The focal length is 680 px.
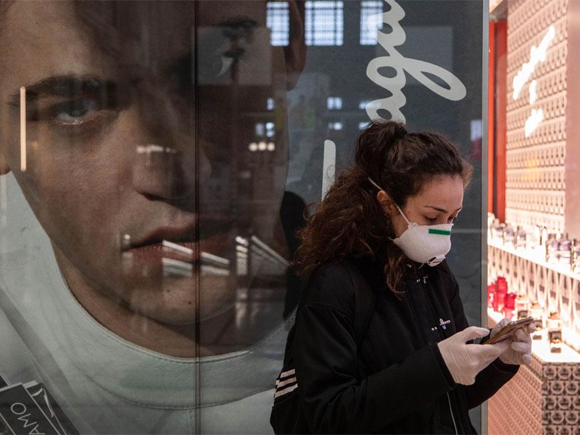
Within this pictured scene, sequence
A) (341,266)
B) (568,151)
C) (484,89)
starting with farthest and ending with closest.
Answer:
(568,151) → (484,89) → (341,266)

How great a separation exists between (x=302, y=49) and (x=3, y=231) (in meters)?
1.38

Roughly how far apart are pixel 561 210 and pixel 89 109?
10.3 feet

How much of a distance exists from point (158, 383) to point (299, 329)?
1.54m

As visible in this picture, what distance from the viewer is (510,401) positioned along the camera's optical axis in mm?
3712

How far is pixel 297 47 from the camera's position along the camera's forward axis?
2615 millimetres

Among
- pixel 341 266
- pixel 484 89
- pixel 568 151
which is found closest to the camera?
pixel 341 266

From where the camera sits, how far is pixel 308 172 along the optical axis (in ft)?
8.64

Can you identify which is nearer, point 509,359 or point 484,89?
point 509,359

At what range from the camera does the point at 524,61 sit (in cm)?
511

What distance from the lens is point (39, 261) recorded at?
273cm

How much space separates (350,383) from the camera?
4.32ft

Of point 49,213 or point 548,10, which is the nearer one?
point 49,213

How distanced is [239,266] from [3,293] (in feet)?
3.14

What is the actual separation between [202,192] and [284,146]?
1.18 ft

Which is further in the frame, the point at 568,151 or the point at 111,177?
the point at 568,151

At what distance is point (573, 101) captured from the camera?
428 cm

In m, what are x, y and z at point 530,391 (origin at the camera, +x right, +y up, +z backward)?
(1.22, -0.88, -3.45)

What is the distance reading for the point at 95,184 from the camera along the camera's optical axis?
267 cm

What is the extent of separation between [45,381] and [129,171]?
3.02ft

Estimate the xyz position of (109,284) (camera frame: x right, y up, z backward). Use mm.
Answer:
(-715, -264, -2709)

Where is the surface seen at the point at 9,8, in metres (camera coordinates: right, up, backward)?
(-1.07, 0.80, -2.63)

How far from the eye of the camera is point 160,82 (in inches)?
104
